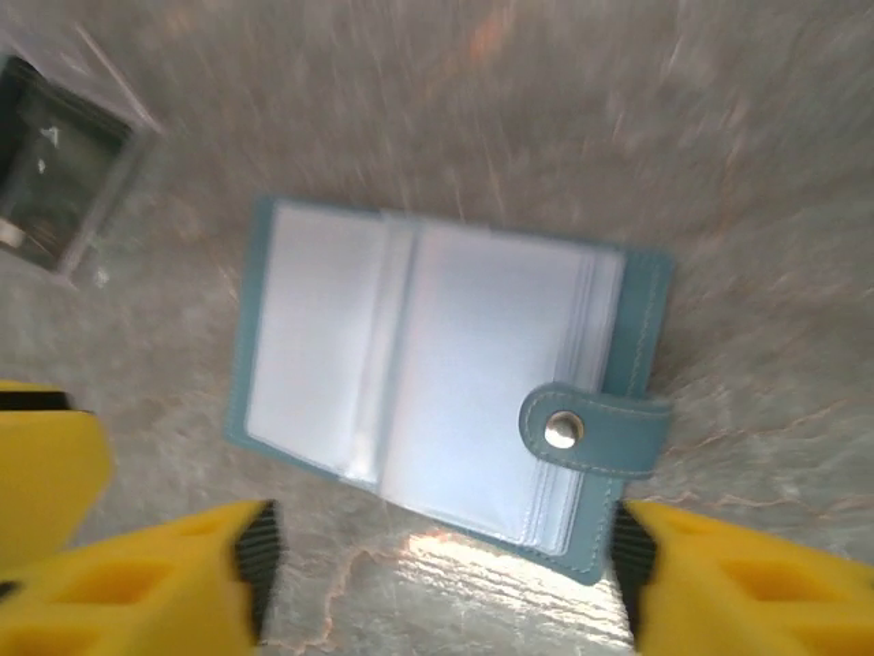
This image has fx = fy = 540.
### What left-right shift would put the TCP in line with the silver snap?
Right 3.2 centimetres

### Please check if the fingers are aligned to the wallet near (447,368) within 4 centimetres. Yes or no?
Yes

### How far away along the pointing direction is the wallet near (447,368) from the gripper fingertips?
Roughly 8.7 centimetres

